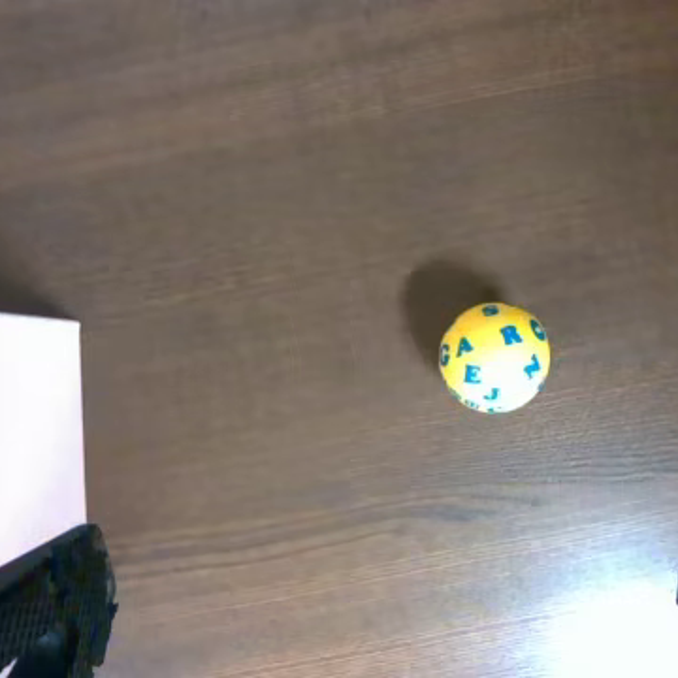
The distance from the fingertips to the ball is 25.6cm.
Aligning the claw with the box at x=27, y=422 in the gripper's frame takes 21.1cm left and 11.2cm down.
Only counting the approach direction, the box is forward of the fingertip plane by 21.3cm.
